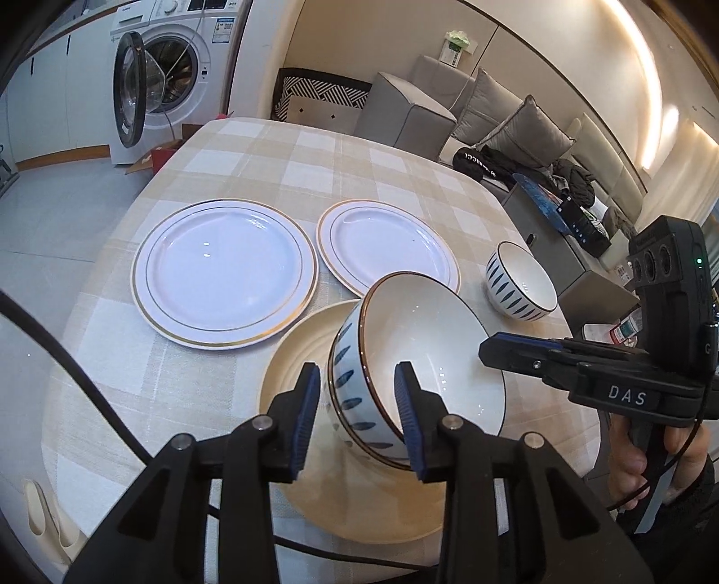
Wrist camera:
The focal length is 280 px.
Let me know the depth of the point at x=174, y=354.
I'd say 18.0 cm.

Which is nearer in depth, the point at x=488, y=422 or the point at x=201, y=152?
The point at x=488, y=422 is closer to the camera.

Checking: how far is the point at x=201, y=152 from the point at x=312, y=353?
Looks like 37.5 cm.

